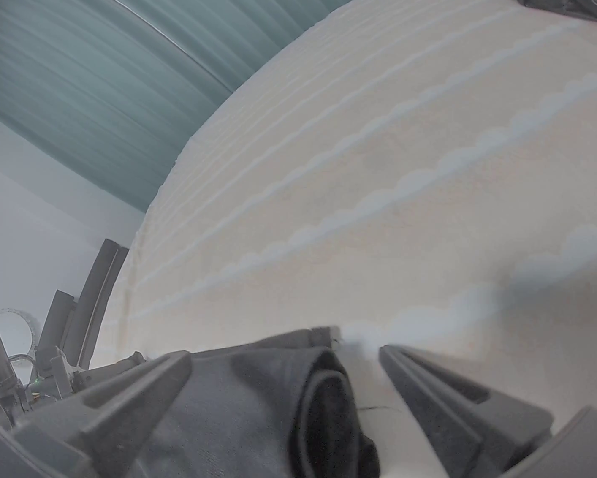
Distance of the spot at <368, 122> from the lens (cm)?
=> 17.7
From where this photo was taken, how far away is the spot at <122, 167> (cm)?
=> 155.8
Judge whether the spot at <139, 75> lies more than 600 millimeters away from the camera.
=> Yes.
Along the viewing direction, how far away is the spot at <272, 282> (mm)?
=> 159
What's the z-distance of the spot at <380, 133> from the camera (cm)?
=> 16.1
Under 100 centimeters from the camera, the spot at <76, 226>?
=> No.
